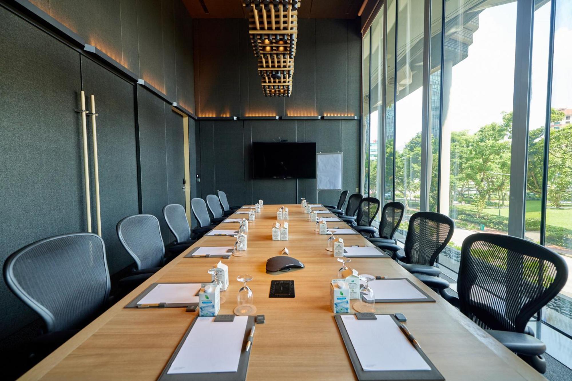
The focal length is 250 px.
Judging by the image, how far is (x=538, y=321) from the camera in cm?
225

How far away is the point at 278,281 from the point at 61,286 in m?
1.12

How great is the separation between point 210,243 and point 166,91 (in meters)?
4.39

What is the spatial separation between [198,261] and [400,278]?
52.3 inches

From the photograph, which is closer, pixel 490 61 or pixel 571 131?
pixel 571 131

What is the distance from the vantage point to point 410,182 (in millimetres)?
4520

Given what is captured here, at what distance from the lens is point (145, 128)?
14.3ft

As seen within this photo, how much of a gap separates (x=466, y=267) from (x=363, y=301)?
802 millimetres

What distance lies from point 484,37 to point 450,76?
619 millimetres

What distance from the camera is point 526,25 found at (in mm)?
2299

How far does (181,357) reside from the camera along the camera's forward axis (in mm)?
827

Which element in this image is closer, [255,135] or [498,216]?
[498,216]

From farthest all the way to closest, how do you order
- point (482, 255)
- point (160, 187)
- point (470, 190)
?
point (160, 187)
point (470, 190)
point (482, 255)

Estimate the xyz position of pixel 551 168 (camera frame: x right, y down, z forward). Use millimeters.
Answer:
(2230, -182, 2115)

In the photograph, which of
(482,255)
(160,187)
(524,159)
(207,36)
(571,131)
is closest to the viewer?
(482,255)

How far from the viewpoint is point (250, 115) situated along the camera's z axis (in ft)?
23.3

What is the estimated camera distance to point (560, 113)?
201cm

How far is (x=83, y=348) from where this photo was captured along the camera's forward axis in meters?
0.88

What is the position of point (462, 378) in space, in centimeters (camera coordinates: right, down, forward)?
(52, 55, 74)

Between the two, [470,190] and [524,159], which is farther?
[470,190]

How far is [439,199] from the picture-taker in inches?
142

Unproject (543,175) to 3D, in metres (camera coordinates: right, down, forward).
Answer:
(2.23, -0.13, 2.19)

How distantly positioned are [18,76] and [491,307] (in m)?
3.96
